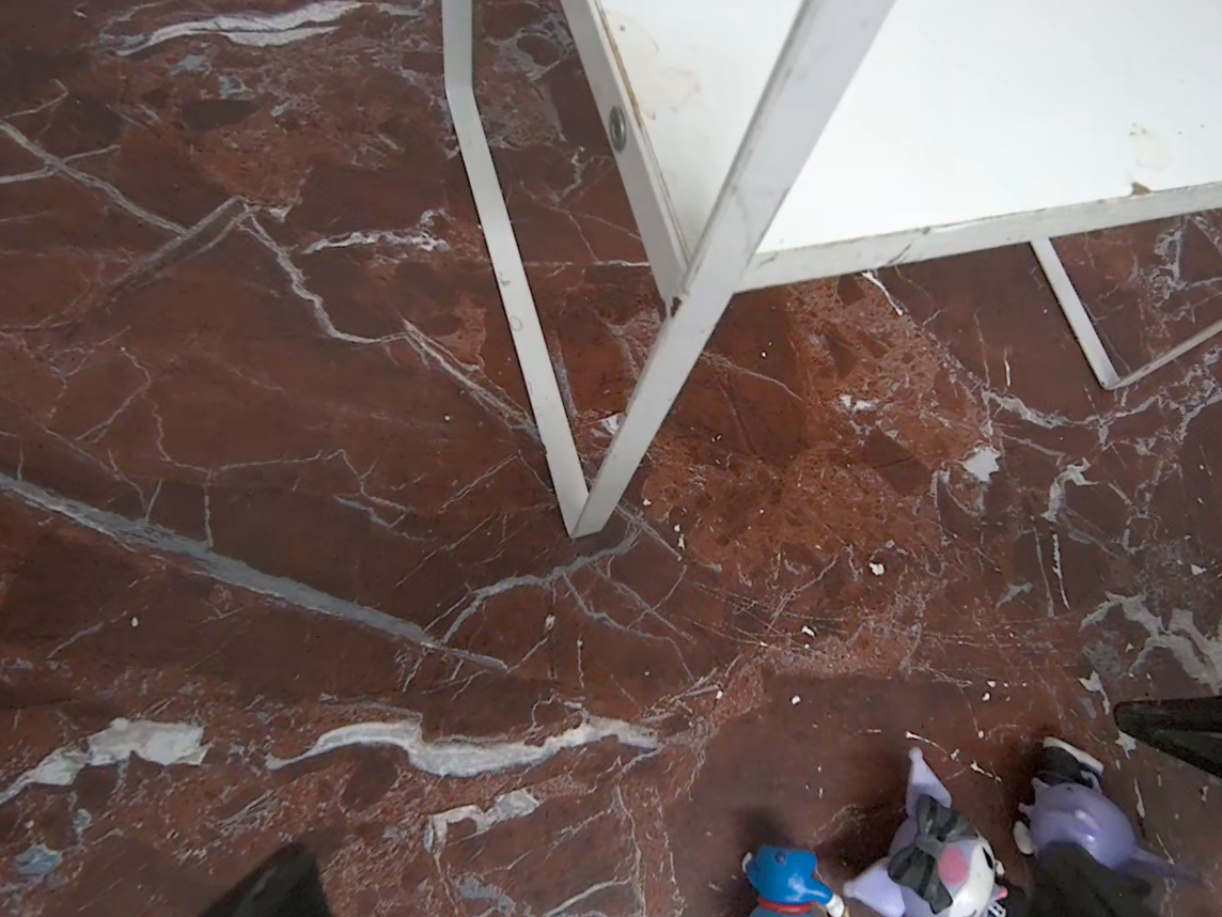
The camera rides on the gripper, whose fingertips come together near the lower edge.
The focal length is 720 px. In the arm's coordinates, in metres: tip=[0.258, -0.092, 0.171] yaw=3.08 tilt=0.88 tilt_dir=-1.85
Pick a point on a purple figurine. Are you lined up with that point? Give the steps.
Purple figurine: pixel (939, 882)
Going straight down, the gripper lands at: (544, 830)
Error right in the image ≈ 0.125 m
Error up in the image ≈ -0.016 m
Image right, in the arm's axes = (cos(yaw), sin(yaw)) = (cos(3.08), sin(3.08)) = (-0.998, 0.062)
Image up, in the arm's axes = (-sin(yaw), cos(yaw)) = (-0.062, -0.998)
Move = error right · image right + error up · image up = 0.125 · (-0.998, 0.062) + (-0.016) · (-0.062, -0.998) = (-0.124, 0.024) m
Goal = tip + move = (0.258, -0.092) + (-0.124, 0.024) = (0.134, -0.068) m
Distance to move = √((-0.124)² + 0.024²) = 0.126 m
Lined up (within 0.02 m)? 0.126 ≥ 0.02, so no
